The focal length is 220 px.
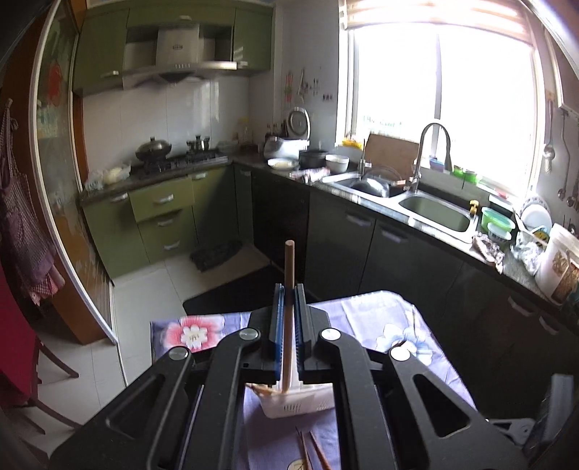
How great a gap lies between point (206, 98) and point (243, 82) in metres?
0.452

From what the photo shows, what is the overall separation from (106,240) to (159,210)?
20.52 inches

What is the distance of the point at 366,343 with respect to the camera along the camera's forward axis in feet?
1.391

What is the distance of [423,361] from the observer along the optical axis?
1.184 feet

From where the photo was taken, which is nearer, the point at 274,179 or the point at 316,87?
the point at 274,179

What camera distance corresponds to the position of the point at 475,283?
22.40 inches

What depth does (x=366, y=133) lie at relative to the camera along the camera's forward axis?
1.480 m

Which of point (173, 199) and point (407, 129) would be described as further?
point (173, 199)

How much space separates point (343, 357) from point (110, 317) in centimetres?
171.4

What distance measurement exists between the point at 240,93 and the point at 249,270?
1828 millimetres

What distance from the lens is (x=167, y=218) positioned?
1.553 meters

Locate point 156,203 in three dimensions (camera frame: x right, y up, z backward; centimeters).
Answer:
(-92.8, 23.5, -136.7)

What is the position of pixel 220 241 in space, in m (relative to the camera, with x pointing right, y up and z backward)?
(-0.616, -0.041, -1.980)

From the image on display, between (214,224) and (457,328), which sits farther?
(214,224)

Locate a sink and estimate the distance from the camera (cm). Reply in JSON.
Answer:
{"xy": [438, 213], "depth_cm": 98.1}

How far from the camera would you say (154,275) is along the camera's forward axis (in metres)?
1.630

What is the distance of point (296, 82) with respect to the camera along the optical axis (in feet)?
5.273

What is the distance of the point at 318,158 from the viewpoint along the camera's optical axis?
4.391ft

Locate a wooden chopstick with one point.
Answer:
(288, 318)

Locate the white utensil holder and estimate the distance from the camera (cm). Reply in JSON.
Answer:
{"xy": [297, 403], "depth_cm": 23.6}
